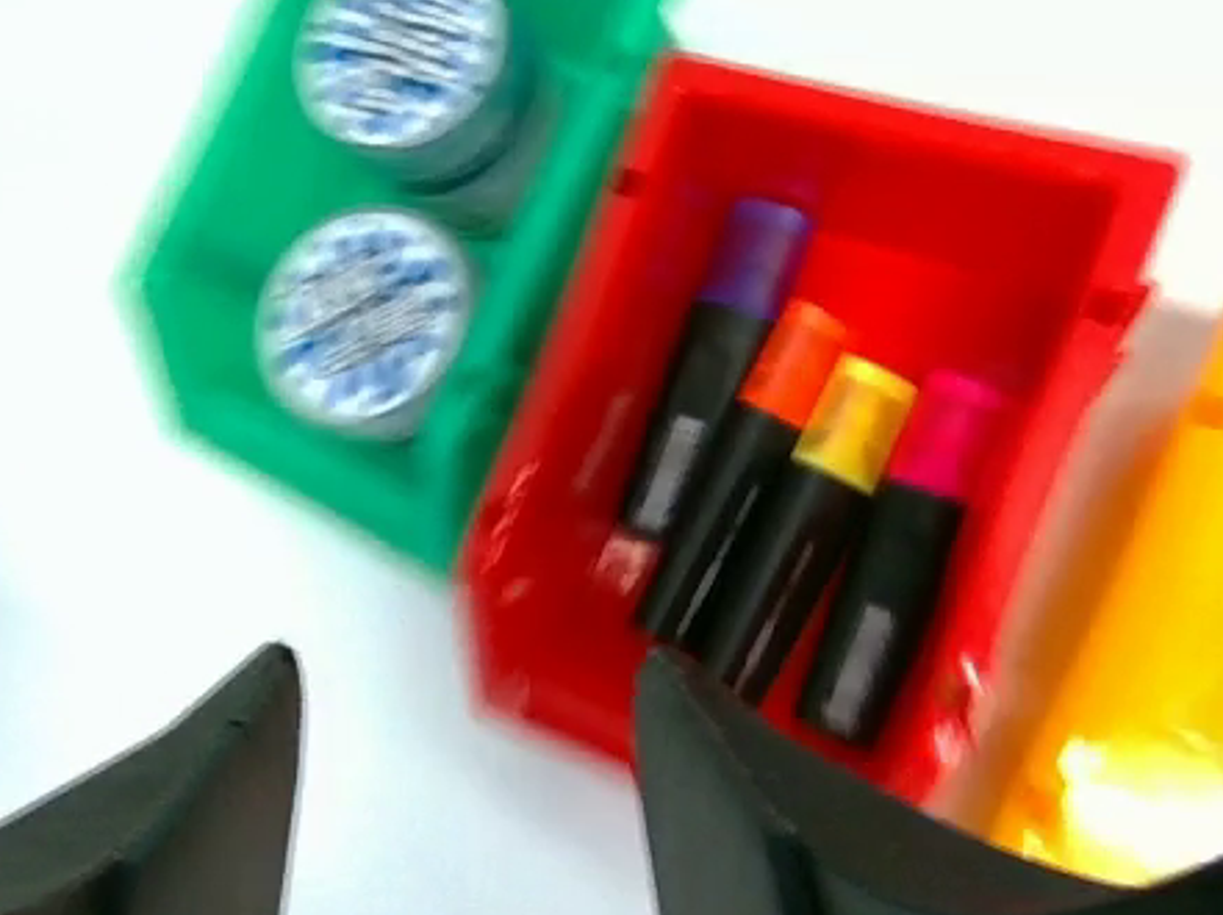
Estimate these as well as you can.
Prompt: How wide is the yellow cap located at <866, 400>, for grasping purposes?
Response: 2.3 centimeters

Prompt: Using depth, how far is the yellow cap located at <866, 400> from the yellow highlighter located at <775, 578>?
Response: 5.5 centimeters

